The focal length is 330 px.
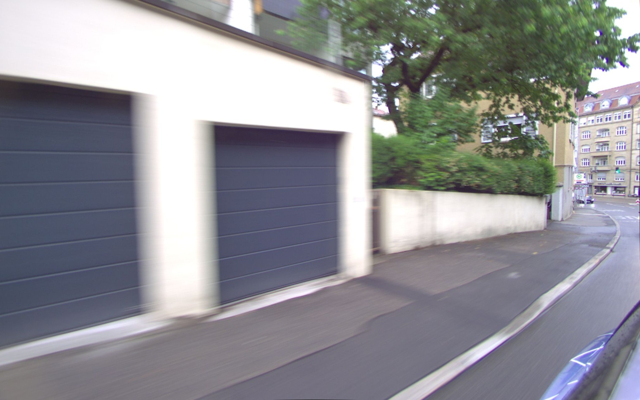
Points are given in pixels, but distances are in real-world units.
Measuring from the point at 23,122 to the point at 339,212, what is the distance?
159 inches

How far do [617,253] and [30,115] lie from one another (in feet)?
41.0

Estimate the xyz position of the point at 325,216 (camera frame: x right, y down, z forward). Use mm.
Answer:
(159, 308, 5274)

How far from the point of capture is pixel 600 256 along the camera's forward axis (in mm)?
7913

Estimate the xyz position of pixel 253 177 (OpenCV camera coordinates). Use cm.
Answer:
(-84, -24, 448)

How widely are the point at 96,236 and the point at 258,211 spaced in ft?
6.18

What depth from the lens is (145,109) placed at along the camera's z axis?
3449 mm

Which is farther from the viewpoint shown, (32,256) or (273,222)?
(273,222)

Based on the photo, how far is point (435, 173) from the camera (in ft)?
27.9

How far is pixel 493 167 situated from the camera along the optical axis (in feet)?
31.8

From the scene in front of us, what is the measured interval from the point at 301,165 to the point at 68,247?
2.93 m

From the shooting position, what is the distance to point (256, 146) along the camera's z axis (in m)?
4.45

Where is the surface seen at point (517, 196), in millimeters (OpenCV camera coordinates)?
(7161, 3, 11740)

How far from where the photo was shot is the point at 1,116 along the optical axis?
2831mm

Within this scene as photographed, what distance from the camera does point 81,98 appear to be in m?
3.16

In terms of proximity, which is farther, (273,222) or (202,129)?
(273,222)

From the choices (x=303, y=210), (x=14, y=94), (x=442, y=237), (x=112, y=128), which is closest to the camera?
(x=14, y=94)

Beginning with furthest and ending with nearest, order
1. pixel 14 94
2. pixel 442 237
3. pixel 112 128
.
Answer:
1. pixel 442 237
2. pixel 112 128
3. pixel 14 94

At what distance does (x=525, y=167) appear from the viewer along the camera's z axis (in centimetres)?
1156

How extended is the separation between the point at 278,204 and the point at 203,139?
1377mm

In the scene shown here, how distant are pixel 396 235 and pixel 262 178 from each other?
387 cm

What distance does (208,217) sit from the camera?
3.86 meters

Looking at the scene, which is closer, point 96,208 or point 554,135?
point 96,208
